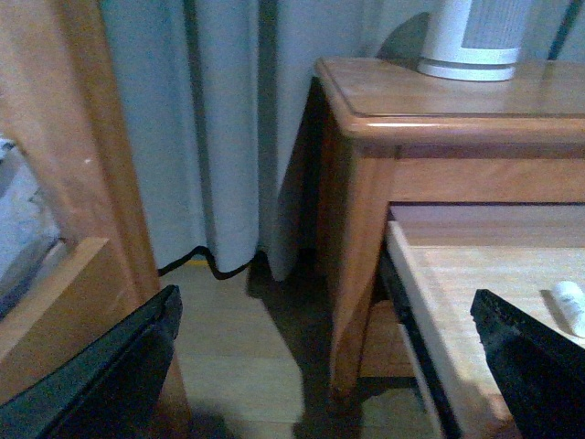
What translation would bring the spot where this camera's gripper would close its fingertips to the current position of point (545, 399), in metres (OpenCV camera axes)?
(0.045, 0.015, -0.025)

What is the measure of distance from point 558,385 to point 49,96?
1.096ft

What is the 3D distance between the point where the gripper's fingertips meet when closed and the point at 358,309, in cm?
38.2

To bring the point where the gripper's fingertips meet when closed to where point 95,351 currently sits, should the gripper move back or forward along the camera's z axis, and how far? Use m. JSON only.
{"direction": "back", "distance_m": 0.029}

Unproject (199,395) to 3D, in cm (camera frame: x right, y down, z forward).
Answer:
(-16.1, 29.7, 63.2)

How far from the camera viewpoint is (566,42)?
650 millimetres

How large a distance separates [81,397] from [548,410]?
0.092 meters

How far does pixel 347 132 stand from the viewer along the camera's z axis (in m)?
0.339

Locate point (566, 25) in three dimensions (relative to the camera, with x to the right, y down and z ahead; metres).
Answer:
(0.482, -0.351, 0.638)

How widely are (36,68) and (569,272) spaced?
47.5cm

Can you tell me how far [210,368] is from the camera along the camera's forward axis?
2.229 ft

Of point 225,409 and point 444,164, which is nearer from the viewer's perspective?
point 444,164

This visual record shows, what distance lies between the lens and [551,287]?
0.317 meters

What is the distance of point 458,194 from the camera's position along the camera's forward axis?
0.385 m

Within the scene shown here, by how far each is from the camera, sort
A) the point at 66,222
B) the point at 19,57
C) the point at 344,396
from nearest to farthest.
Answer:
1. the point at 19,57
2. the point at 66,222
3. the point at 344,396

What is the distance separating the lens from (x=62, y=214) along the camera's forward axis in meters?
0.325

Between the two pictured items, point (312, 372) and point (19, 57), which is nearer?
point (19, 57)

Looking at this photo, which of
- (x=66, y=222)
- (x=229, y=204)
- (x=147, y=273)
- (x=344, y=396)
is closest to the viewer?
(x=66, y=222)

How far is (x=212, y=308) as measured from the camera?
0.825m

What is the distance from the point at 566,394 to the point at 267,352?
683 millimetres

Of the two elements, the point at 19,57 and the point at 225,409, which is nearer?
the point at 19,57

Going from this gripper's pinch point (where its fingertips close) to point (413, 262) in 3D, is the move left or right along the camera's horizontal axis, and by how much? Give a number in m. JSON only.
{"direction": "right", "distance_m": 0.101}

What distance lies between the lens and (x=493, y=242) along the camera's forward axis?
0.360m

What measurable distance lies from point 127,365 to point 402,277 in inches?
11.99

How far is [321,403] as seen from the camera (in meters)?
0.620

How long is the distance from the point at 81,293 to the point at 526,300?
1.224 ft

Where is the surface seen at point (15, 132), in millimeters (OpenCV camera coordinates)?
(-219, -73, 285)
